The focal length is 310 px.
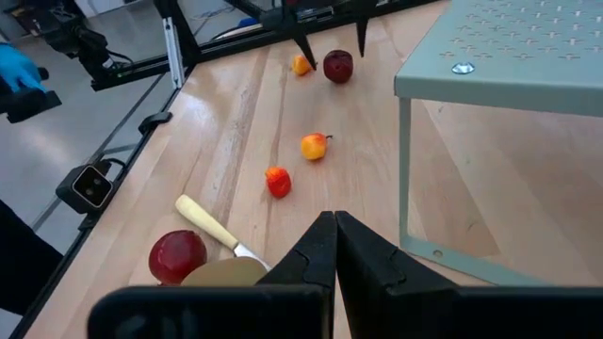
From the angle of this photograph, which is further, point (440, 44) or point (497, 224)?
point (497, 224)

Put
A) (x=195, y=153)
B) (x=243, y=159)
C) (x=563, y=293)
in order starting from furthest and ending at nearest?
1. (x=195, y=153)
2. (x=243, y=159)
3. (x=563, y=293)

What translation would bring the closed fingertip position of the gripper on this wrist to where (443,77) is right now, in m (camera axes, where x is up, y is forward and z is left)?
(0.061, 0.028, -0.053)

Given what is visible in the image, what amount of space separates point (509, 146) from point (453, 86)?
0.672 feet

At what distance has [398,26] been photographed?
0.56 meters

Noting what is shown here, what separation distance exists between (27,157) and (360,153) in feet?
10.94

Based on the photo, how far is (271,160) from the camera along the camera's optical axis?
14.63 inches

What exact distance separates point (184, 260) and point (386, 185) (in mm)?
195

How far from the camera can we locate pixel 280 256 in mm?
270

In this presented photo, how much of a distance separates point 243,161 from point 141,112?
2757mm

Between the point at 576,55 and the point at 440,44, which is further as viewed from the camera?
the point at 440,44

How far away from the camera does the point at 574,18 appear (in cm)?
14.2

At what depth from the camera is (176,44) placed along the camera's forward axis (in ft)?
2.08

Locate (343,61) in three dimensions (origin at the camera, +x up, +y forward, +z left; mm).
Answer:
(158, 438, -59)

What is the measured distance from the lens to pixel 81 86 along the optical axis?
12.076ft

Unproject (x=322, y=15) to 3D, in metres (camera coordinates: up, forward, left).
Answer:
(0.337, 0.658, -0.044)

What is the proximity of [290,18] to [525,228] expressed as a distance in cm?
35.7

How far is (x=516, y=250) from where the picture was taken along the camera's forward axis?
22.0 cm

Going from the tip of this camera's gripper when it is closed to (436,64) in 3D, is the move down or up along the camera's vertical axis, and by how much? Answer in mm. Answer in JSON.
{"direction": "up", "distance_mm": 70}

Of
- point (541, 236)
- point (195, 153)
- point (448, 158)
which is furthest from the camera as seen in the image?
point (195, 153)

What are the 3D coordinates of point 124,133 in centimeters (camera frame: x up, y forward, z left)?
(31.5, 251.1, 147.3)

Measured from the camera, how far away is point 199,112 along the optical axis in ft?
1.70

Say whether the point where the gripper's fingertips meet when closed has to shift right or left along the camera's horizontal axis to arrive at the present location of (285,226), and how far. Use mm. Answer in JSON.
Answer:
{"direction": "left", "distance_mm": 27}

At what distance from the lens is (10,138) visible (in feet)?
9.95

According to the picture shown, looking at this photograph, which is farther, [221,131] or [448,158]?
[221,131]

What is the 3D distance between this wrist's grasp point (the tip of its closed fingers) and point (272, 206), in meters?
0.21

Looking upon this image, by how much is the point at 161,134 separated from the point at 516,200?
48.6 centimetres
